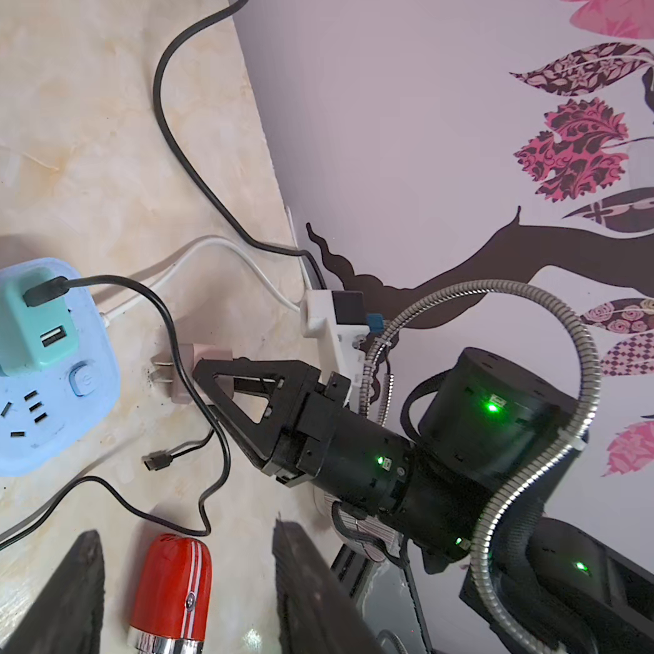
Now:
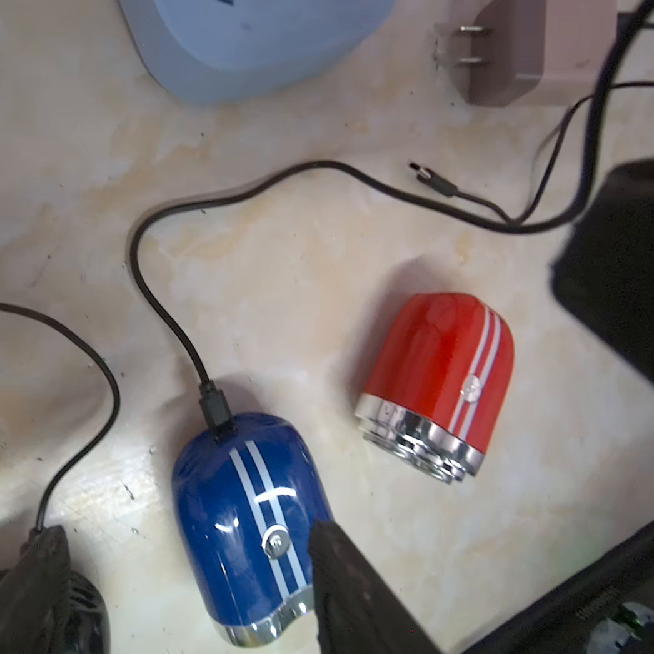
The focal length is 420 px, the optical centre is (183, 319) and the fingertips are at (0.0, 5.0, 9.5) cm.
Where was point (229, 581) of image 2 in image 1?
out of view
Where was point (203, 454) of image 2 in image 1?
out of view
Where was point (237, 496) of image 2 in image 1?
out of view
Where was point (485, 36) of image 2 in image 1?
[171, 367]
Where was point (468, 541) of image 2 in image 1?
out of view
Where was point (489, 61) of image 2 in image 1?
[176, 381]
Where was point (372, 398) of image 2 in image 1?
[135, 631]
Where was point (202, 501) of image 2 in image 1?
out of view
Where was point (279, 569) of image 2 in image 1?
out of view
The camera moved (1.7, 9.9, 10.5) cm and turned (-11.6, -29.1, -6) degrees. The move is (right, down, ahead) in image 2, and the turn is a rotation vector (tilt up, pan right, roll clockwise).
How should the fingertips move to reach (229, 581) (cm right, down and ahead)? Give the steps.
In image 1: out of view, so can't triangulate
Depth ≈ 14.2 cm
Right of the camera ≈ 1.5 cm
Down from the camera ≈ 8.3 cm
Offset = (right, down, depth) - fingertips = (1.5, 8.3, 14.2) - (0.0, 5.0, 9.5) = (1.5, 3.3, 4.7) cm
Would closing now pinch that exact spot? no
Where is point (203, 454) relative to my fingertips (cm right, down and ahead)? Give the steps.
In image 1: out of view, so can't triangulate
Depth ≈ 14.9 cm
Right of the camera ≈ 0.7 cm
Down from the camera ≈ 4.5 cm
Offset = (right, down, depth) - fingertips = (0.7, 4.5, 14.9) - (0.0, 5.0, 9.5) = (0.7, -0.5, 5.4) cm
Would closing now pinch that exact spot? no
